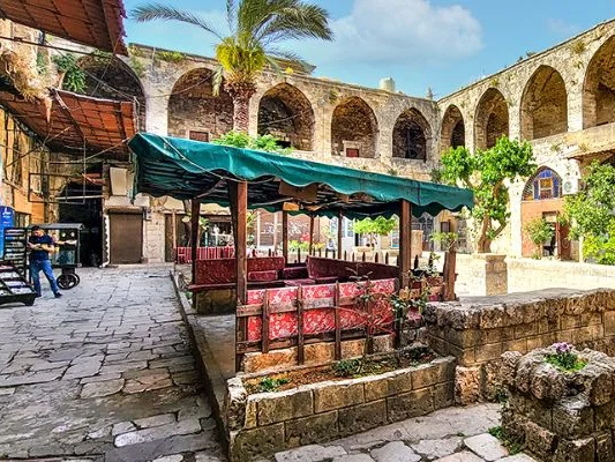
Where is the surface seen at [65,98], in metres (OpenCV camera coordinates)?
(-5.60, -3.11, 10.75)

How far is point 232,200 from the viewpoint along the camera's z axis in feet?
16.2

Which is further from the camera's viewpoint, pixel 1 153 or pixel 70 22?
pixel 1 153

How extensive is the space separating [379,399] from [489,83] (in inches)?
777

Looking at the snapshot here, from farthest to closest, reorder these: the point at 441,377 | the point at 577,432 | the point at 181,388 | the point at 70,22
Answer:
the point at 70,22, the point at 181,388, the point at 441,377, the point at 577,432

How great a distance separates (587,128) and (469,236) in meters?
7.38

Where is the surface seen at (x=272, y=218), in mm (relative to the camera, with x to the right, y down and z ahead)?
(-1569, -589, 20651)

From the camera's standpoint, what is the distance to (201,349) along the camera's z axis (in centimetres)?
495

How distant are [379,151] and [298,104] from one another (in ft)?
15.9

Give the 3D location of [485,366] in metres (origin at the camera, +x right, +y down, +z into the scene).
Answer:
(1.60, 1.22, 3.57)

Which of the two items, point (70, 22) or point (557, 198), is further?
point (557, 198)

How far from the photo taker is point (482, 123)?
2045cm

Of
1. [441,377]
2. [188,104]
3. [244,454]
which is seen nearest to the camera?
[244,454]

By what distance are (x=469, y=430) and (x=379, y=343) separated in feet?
4.72

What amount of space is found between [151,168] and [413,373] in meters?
3.73

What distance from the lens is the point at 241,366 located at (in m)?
3.90

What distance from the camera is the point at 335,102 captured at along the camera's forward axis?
68.8ft

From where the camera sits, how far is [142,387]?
443 cm

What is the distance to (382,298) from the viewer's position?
4397 millimetres

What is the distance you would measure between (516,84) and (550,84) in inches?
94.4

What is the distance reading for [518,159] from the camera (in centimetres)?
1146

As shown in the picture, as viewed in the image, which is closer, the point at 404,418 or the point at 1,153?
the point at 404,418

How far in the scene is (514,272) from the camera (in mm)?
11675
